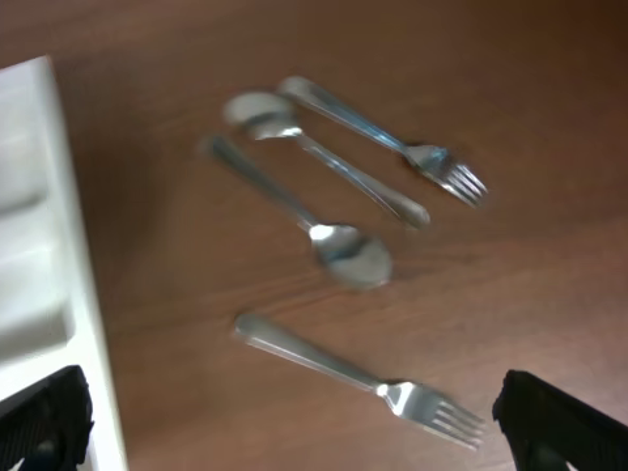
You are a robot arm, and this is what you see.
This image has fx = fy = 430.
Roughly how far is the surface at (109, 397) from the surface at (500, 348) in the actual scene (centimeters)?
~27.6cm

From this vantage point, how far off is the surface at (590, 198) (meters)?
Close to 0.343m.

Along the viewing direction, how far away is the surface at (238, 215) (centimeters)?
Depth: 34.2cm.

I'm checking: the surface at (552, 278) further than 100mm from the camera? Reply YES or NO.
YES

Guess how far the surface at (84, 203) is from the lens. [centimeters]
Roughly 34.5cm.

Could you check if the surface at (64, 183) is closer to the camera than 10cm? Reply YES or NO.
NO

